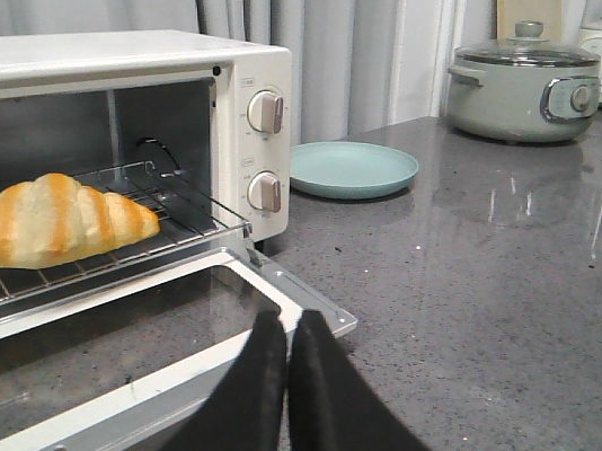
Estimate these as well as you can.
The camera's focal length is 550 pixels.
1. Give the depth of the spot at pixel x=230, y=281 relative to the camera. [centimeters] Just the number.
46.7
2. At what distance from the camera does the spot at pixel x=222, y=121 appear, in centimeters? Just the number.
45.2
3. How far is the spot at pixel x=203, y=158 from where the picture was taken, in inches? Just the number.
19.9
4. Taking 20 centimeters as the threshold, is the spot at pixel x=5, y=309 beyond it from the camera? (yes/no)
yes
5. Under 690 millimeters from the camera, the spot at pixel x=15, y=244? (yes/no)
yes
